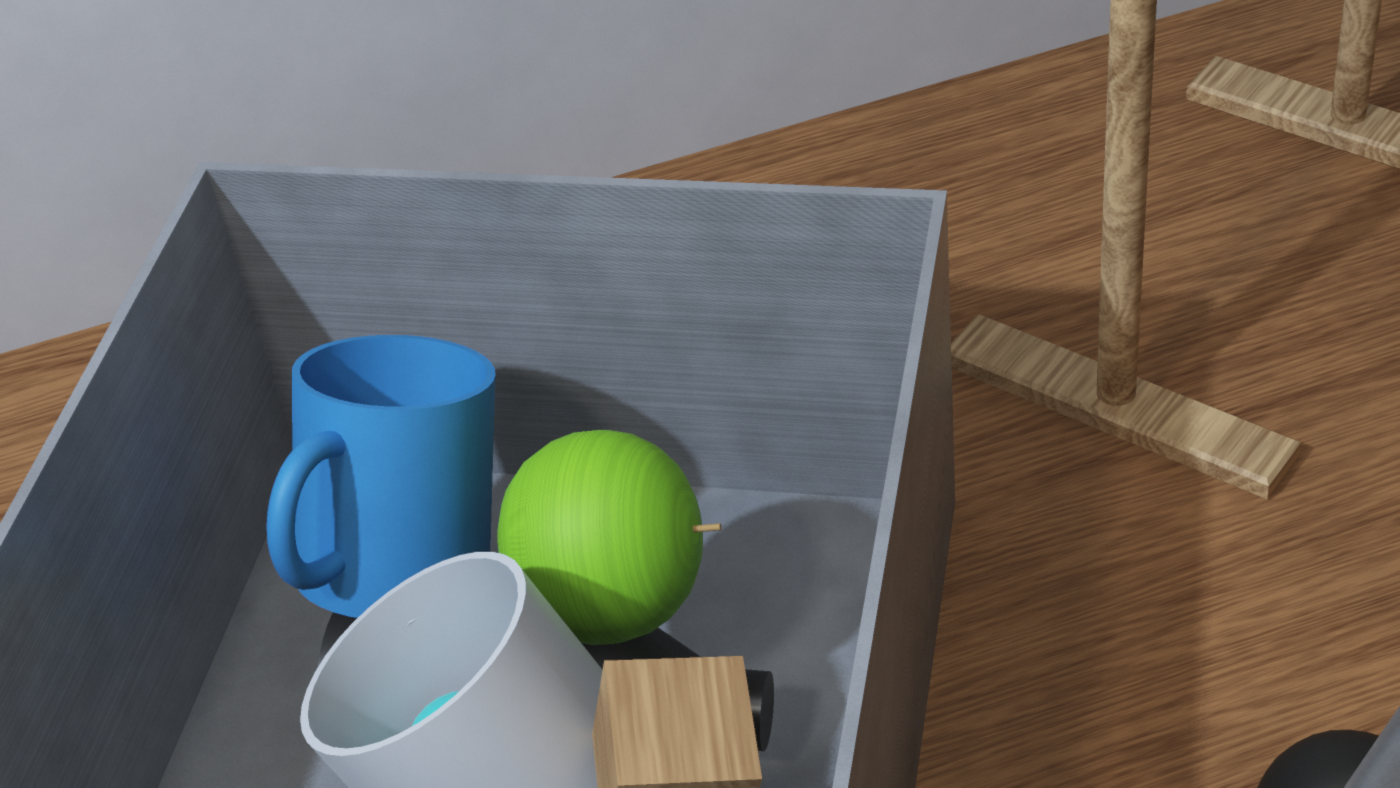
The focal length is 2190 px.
Give an estimate of the distance between the mug @ x=433, y=658 and point x=229, y=89. Answer in centimetres.
=> Approx. 36.2 cm.
How far is it from point x=599, y=77 over to the cube @ x=675, y=725? Answer in centimetres.
=> Approx. 48.7 cm.
Could you check which is nearer to the camera, point x=511, y=494 or the cube @ x=675, y=725?
=> The cube @ x=675, y=725.
Need to know if the mug @ x=433, y=658 is further from the camera than point x=229, y=89. True or false?
=> False.
